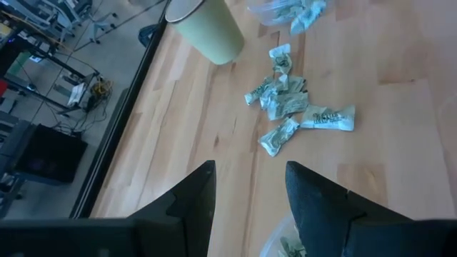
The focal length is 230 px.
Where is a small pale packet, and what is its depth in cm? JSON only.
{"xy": [321, 118], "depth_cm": 27.3}
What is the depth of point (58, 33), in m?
3.532
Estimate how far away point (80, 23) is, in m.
3.697
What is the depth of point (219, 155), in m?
0.338
